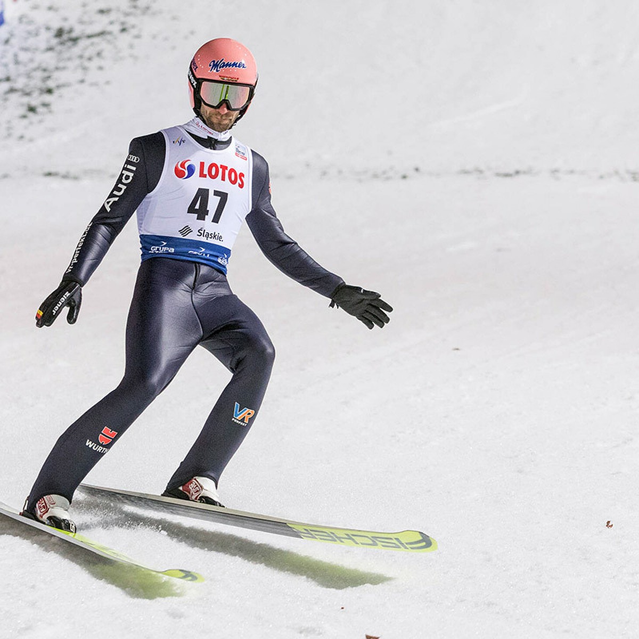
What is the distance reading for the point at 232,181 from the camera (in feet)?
24.5

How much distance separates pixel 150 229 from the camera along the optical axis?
7418mm

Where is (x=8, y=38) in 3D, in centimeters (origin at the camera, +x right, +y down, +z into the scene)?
(-631, -570, 3566)

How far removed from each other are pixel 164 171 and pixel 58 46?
95.3 ft

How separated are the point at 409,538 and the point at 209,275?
5.38 ft

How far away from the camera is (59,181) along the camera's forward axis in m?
24.6

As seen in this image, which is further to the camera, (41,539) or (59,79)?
(59,79)

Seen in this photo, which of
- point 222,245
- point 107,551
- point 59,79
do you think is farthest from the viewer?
point 59,79

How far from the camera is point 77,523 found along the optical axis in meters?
7.25

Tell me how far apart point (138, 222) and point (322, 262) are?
1036 centimetres

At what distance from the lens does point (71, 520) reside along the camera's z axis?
6.76 m

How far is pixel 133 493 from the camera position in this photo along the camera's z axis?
24.4ft

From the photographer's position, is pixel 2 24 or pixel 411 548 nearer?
pixel 411 548

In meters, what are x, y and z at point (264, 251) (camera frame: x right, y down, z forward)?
(-0.25, -0.32, 8.11)

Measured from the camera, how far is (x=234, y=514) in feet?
22.3

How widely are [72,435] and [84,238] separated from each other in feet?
2.75

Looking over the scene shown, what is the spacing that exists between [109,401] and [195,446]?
686mm

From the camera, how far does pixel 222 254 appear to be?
7.62m

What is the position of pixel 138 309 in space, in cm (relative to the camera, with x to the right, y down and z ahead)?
(-75, -4, 722)

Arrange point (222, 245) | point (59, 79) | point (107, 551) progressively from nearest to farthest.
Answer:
point (107, 551) < point (222, 245) < point (59, 79)

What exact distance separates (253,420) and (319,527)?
2.77ft

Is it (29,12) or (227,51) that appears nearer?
(227,51)

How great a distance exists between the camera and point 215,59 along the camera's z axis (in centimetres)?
725
